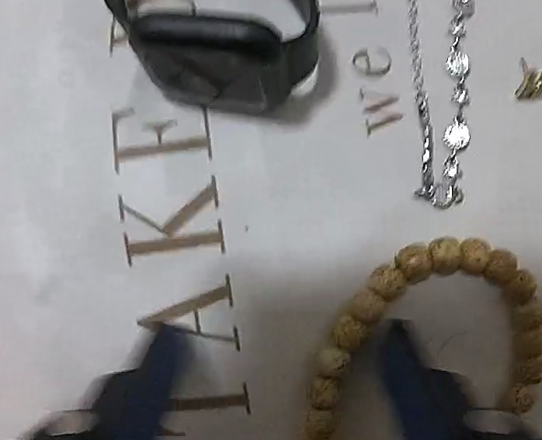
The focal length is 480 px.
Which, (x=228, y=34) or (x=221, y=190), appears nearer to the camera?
(x=228, y=34)

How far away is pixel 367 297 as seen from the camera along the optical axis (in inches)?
4.89

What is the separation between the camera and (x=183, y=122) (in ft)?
0.435

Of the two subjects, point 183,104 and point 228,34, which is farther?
point 183,104

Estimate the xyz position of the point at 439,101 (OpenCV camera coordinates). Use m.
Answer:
(0.050, -0.035, 0.131)

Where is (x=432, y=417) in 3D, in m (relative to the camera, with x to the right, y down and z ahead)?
(0.029, 0.036, 0.076)

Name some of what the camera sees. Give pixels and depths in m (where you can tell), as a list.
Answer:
- tan bead bracelet (463, 261)
- thin silver chain (444, 83)
- black smartwatch (213, 20): 0.101 m

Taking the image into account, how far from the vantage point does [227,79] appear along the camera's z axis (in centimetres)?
11.6

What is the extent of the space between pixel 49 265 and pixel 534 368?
0.480 ft

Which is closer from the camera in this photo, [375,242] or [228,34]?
[228,34]

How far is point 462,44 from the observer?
13.3 centimetres

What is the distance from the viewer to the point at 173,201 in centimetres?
13.1

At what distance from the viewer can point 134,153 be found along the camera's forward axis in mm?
132

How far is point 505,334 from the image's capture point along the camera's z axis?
0.125m

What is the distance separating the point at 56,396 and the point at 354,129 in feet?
0.388

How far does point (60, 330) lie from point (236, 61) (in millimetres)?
91

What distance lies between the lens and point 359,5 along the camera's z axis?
13.4cm

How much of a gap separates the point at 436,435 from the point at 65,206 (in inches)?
4.49
